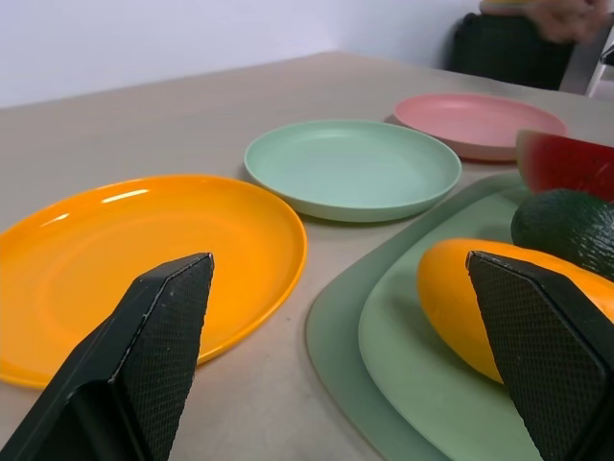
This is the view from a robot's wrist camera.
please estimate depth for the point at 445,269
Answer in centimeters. 17.1
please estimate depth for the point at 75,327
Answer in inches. 8.0
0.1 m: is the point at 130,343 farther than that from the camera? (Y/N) N
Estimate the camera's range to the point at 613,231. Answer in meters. 0.193
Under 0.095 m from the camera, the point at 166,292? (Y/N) Y
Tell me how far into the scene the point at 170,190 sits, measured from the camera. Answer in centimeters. 30.7
